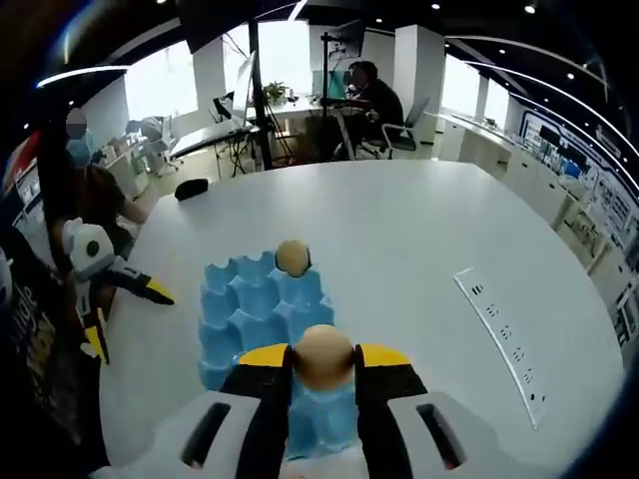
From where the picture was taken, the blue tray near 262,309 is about 21 centimetres away.
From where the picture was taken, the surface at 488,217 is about 40 centimetres away.
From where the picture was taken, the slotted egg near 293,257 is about 25 centimetres away.
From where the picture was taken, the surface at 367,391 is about 6 centimetres away.
